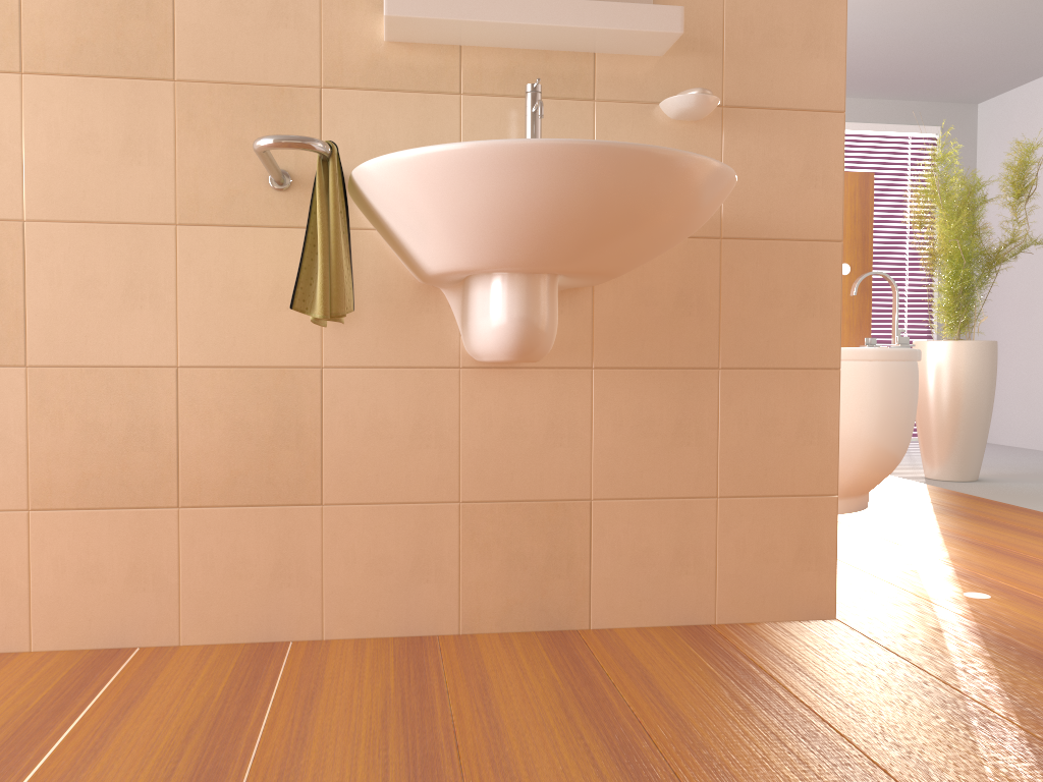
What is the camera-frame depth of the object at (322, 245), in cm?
157.3
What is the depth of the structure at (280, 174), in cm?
156.5
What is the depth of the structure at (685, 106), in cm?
178.7
